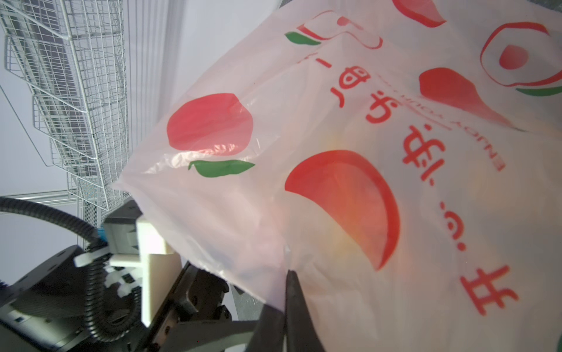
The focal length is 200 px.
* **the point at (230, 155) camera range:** 123 millimetres
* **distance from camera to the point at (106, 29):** 242 millimetres
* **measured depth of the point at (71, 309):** 154 millimetres
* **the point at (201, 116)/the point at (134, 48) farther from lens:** the point at (134, 48)
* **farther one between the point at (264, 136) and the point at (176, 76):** the point at (176, 76)
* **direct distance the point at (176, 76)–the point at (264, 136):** 474 millimetres
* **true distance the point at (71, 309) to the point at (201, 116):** 177 millimetres
